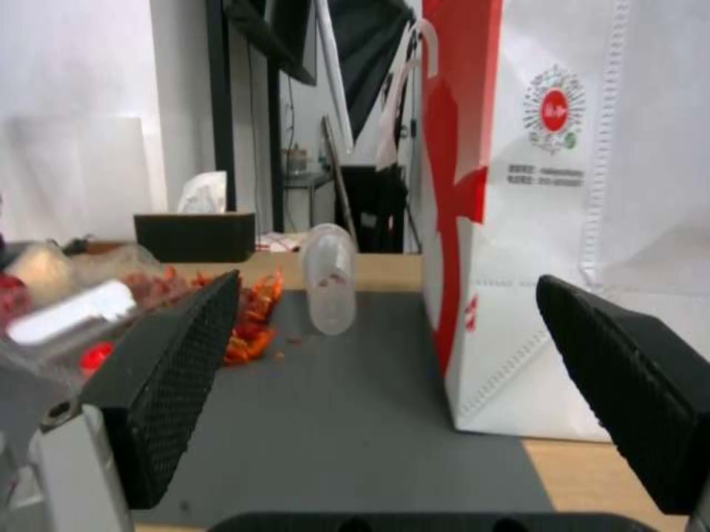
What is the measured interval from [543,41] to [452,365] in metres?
0.193

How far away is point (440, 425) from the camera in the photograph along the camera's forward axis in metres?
0.300

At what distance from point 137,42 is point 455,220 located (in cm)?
82.0

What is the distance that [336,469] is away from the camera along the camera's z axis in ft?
0.856

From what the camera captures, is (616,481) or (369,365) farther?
(369,365)

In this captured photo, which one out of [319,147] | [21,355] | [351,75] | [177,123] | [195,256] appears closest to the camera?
[21,355]

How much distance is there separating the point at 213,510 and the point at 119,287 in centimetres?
34.1

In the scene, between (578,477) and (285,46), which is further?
(285,46)

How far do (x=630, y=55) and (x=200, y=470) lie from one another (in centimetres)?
37.1

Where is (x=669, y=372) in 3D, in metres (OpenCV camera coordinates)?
(0.065, 0.017, 0.074)

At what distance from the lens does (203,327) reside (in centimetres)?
9.2

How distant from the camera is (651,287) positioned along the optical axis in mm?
261

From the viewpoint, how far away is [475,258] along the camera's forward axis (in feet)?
0.863

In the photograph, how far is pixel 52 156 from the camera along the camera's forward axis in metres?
0.848

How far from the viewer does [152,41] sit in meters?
0.781

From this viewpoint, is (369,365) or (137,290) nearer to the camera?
(369,365)

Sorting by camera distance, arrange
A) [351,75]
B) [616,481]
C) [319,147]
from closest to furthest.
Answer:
[616,481], [351,75], [319,147]

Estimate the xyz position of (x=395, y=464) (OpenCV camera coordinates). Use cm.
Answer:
(2.9, 11.0, 26.5)

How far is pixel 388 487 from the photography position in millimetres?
246

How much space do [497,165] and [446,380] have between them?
146mm

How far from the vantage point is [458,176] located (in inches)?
11.17

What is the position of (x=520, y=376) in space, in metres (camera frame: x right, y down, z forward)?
(0.128, 0.065, 0.278)

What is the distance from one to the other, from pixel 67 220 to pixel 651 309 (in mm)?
1117
